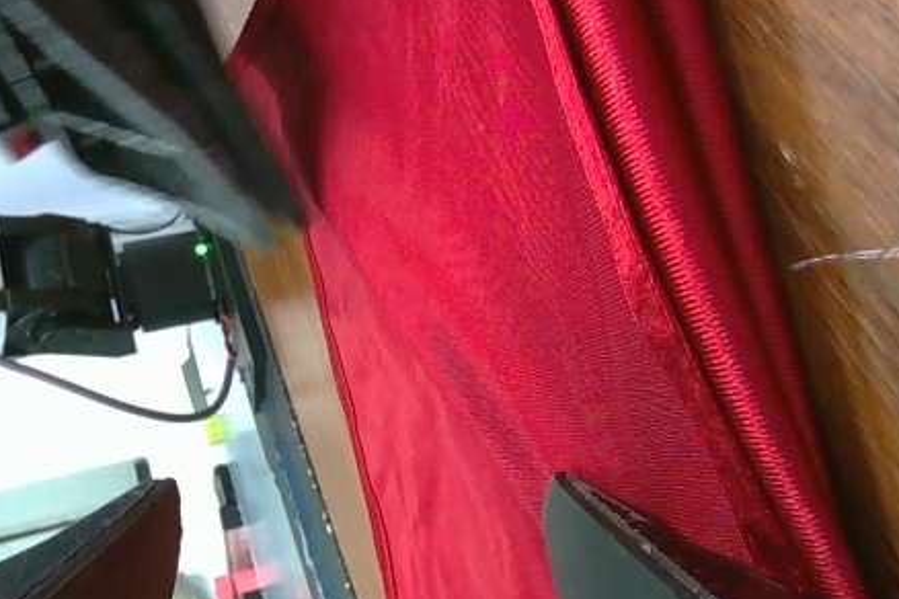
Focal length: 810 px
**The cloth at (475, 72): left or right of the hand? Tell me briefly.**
Right!

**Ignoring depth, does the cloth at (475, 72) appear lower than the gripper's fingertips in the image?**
No.

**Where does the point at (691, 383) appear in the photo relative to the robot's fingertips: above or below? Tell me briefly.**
In the photo, the point at (691, 383) is above the robot's fingertips.

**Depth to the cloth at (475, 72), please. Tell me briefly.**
It's about 0.145 metres away.

